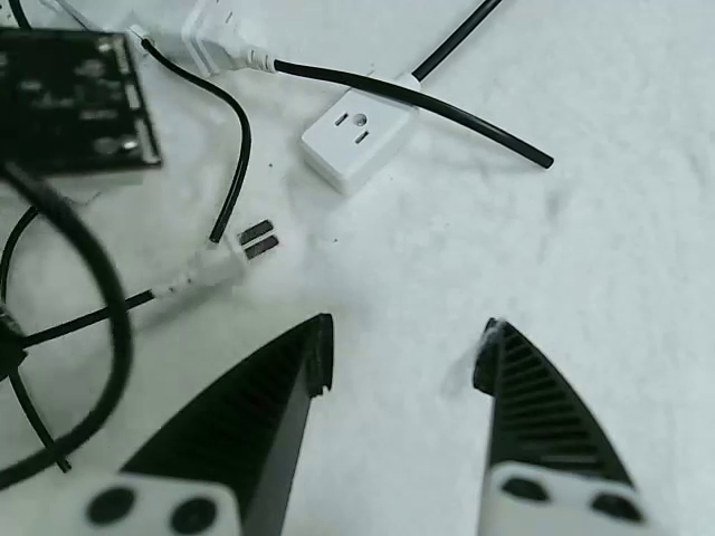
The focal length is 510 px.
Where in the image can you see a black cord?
(479, 131)

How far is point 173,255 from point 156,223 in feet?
0.06

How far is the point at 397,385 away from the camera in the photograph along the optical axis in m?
0.20

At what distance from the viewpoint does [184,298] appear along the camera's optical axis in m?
0.22

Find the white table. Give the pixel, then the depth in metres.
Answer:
[626,168], 0.204 metres

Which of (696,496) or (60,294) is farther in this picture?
(60,294)

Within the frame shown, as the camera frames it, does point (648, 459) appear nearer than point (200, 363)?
Yes

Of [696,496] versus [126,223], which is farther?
[126,223]

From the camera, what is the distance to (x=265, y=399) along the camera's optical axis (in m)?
0.10

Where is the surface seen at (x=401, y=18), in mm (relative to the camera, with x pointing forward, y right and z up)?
(235, 23, 112)

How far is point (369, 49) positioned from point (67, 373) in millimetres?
195

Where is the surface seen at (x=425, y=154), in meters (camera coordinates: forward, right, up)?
(0.218, 0.031, 0.046)

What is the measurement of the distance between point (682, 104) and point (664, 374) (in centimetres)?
10.9

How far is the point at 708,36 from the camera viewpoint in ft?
0.69

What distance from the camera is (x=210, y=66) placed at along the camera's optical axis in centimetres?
23.5

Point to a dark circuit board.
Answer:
(68,99)

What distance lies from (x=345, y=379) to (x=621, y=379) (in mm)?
102

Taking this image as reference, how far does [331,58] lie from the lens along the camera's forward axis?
9.29 inches

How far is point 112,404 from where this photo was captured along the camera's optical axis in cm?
21.1

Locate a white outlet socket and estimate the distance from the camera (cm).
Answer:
[359, 136], 20.2 cm

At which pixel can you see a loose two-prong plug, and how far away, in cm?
[230,255], 22.0 cm

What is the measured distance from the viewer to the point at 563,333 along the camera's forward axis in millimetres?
192
